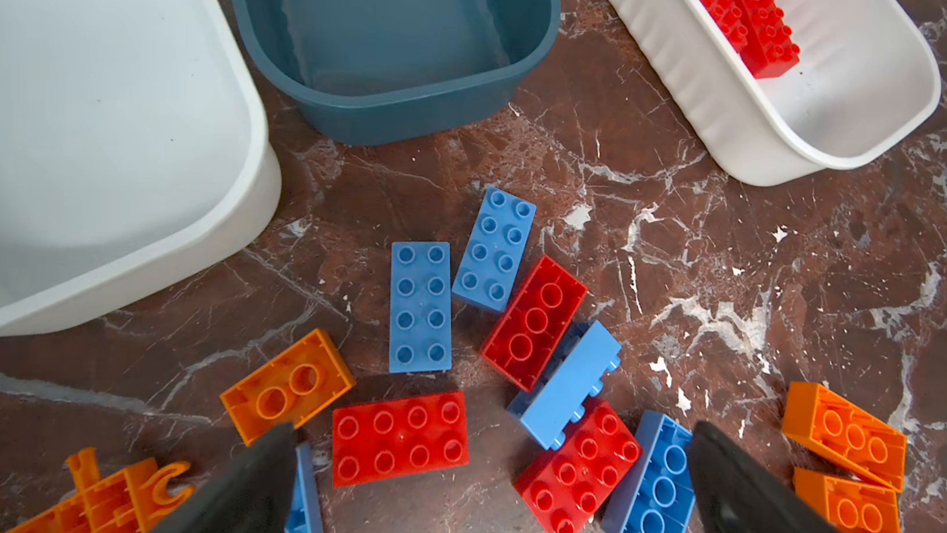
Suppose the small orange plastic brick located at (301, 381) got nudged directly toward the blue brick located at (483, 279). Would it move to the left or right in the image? right
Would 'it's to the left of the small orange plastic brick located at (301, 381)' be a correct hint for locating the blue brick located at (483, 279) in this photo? no
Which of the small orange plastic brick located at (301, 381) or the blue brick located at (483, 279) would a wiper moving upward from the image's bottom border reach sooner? the small orange plastic brick
